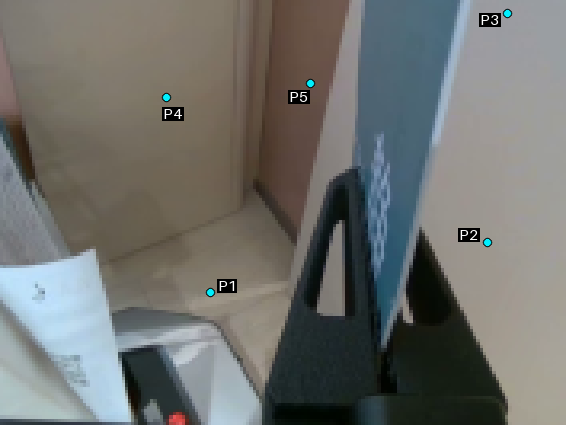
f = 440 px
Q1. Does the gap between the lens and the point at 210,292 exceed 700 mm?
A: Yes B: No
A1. A

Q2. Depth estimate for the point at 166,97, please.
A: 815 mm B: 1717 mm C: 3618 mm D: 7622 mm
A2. A

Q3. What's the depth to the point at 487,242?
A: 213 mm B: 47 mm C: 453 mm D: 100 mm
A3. C

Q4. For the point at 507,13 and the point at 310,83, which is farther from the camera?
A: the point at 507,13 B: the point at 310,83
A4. B

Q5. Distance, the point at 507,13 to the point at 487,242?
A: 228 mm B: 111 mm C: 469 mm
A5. A

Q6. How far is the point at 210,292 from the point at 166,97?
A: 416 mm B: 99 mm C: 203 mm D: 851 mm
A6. A

